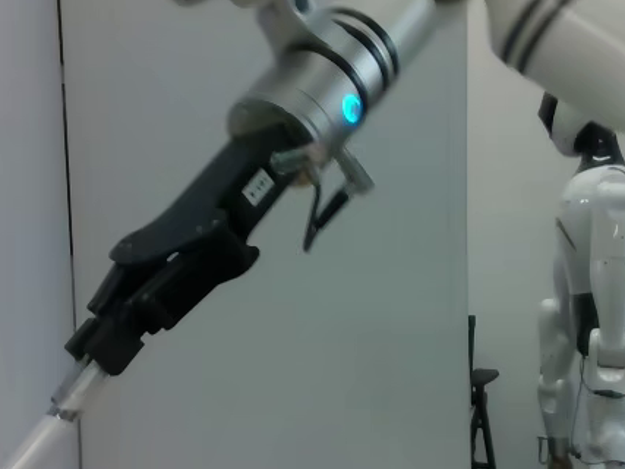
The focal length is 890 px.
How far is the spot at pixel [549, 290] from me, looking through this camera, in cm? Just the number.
271.1
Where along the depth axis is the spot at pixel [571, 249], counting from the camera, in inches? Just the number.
81.8
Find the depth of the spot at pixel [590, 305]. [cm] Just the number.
202.4
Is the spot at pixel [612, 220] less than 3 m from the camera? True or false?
True.
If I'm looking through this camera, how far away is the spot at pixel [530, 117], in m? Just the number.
2.691
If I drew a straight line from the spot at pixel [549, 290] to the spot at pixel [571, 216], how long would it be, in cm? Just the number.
69.9
